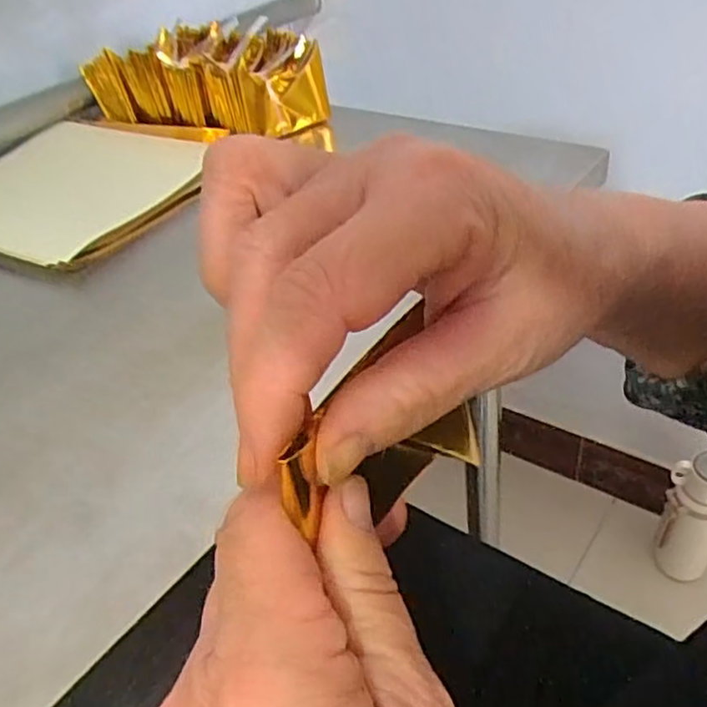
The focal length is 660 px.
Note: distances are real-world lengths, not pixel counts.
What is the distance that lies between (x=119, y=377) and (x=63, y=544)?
0.125m

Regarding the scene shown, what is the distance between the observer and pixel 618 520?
3.670 feet

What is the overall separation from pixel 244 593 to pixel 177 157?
0.606 m

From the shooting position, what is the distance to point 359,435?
0.517 feet

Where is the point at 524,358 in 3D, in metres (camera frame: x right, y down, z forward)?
(0.046, 0.001, 0.173)

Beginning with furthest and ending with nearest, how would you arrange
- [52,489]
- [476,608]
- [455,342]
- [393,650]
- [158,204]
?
[158,204] > [476,608] > [52,489] > [455,342] > [393,650]

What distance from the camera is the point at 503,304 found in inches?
6.71

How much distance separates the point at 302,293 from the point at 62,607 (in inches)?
9.48

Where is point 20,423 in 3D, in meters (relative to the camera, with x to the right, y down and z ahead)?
(-0.201, 0.044, 0.415)

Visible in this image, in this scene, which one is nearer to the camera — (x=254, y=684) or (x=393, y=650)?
(x=254, y=684)

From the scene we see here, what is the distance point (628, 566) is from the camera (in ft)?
3.510

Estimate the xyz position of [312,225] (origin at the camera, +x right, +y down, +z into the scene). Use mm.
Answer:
(-10, -31, 167)

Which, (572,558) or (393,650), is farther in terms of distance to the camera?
(572,558)

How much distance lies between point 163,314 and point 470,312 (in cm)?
34.8

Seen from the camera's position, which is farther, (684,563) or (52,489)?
(684,563)

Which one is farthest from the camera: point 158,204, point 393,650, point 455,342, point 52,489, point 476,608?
point 158,204

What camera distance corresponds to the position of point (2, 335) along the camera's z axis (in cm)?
49.7

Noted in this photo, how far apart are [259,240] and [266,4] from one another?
0.906 metres

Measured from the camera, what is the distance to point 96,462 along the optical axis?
1.232ft

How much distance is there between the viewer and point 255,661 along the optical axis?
129mm

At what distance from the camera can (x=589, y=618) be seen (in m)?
0.436

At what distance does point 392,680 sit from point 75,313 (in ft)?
1.371

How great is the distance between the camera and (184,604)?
307 millimetres
